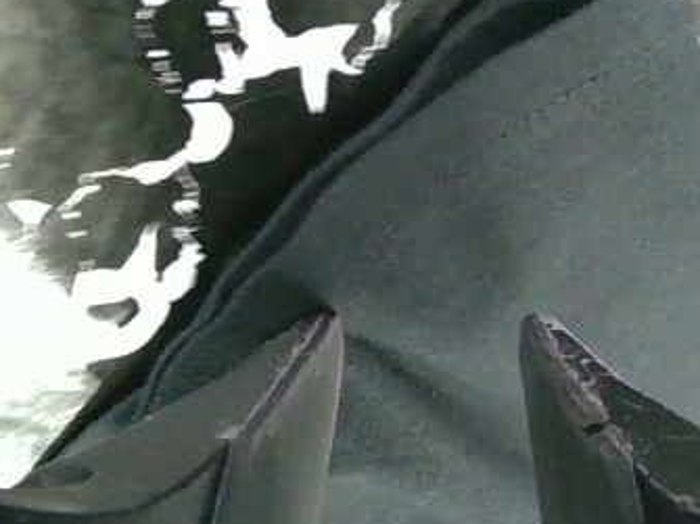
Q1. The point at (333, 477) — depth?
A) 11.9cm
B) 17.2cm
A1. B) 17.2cm

Q2. Compare the depth of the point at (74, 117) and the point at (659, 291); which is closer to the camera?
A) the point at (659, 291)
B) the point at (74, 117)
A2. B) the point at (74, 117)

Q3. Compute the depth of the point at (565, 86) in camera coordinates.
A) 13.5cm
B) 6.3cm
C) 2.9cm
A3. A) 13.5cm

Q4. How far is the point at (698, 224) located from the point at (74, 117)?
A) 7.0cm
B) 20.4cm
C) 4.1cm
D) 12.0cm
A4. D) 12.0cm

Q5. Compute the depth of the point at (519, 447) in camera coordinates.
A) 18.2cm
B) 79.3cm
C) 48.6cm
D) 29.7cm
A5. A) 18.2cm

Q6. What is the distance between the camera and the point at (391, 332)?
A) 15.4cm
B) 23.4cm
C) 35.7cm
D) 10.1cm
A6. A) 15.4cm

Q7. What's the range from the camera to the point at (698, 224)?
A) 27.2cm
B) 16.2cm
A7. B) 16.2cm

